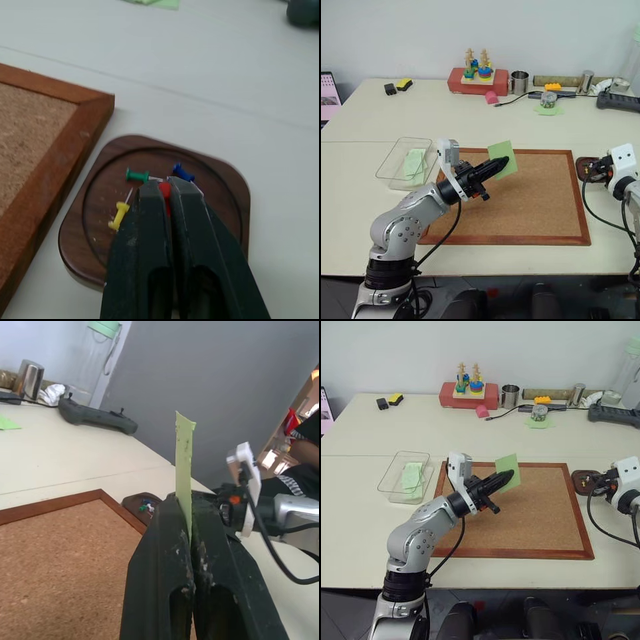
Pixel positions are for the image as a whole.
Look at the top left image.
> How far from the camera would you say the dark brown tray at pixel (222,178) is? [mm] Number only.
153
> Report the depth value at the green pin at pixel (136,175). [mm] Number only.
142
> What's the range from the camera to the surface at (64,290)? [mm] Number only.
110
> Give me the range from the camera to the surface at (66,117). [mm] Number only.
161
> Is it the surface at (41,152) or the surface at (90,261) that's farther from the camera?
surface at (41,152)
